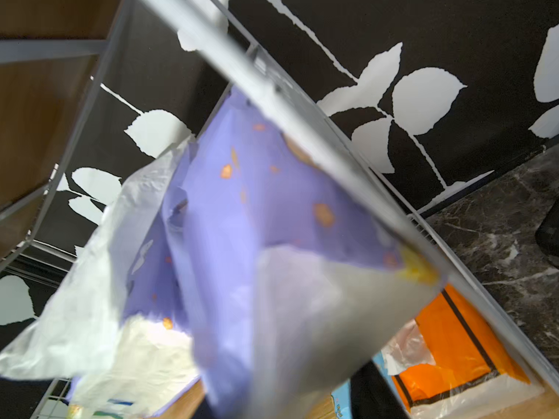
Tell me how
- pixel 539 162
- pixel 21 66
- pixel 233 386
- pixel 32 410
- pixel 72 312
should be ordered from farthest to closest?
1. pixel 32 410
2. pixel 539 162
3. pixel 21 66
4. pixel 72 312
5. pixel 233 386

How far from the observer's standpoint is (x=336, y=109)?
1.015ft

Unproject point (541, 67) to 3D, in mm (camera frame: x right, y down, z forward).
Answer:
(283, -143, 252)

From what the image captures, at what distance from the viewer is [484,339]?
0.18 m

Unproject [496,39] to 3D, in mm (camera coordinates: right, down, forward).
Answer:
(222, -162, 243)

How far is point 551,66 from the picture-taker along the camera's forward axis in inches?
9.85

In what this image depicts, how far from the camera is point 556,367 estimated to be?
19.2cm

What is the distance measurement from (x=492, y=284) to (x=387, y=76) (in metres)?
0.25

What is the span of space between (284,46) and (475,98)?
0.753 ft

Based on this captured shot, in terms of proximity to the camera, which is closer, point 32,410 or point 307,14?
point 307,14

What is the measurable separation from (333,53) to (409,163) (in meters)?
0.18

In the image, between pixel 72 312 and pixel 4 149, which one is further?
pixel 4 149

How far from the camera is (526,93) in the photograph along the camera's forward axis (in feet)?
0.89

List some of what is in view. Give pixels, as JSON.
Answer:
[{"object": "lavender tissue pack", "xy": [252, 205]}]

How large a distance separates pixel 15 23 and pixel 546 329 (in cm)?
41.7

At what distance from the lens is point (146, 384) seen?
0.14 m

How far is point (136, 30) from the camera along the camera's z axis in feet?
0.91

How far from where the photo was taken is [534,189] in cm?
26.9
